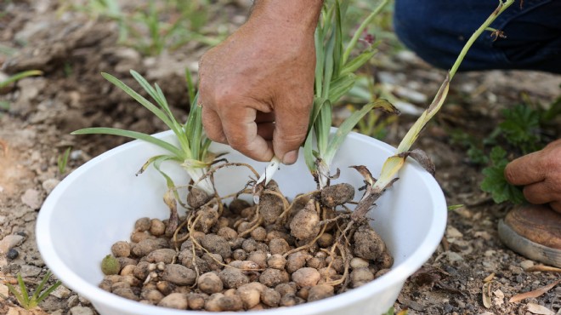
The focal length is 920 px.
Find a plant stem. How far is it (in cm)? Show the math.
Pixel: (265, 178)
Edges: (253, 201), (277, 157)
Size in pixels = sqrt((277 - 253)^2 + (201 - 157)^2) = 50 px
Actual size ≈ 4.2 cm
Distance = focal length * actual size / size in pixels = 920 * 4.2 / 50 = 77.3 cm
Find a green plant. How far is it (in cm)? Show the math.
Pixel: (184, 135)
Edges: (132, 71), (208, 195)
Size in pixels = sqrt((208 - 132)^2 + (195 - 71)^2) = 145 px
Actual size ≈ 12.7 cm
Distance = focal length * actual size / size in pixels = 920 * 12.7 / 145 = 80.6 cm
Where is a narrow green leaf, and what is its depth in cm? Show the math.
Pixel: (133, 136)
Edges: (72, 132), (184, 152)
Size in pixels = sqrt((184 - 72)^2 + (152 - 132)^2) = 114 px
Actual size ≈ 9.7 cm
Distance = focal length * actual size / size in pixels = 920 * 9.7 / 114 = 78.3 cm
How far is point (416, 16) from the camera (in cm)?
101.0
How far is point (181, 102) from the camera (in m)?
1.04
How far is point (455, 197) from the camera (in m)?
0.95
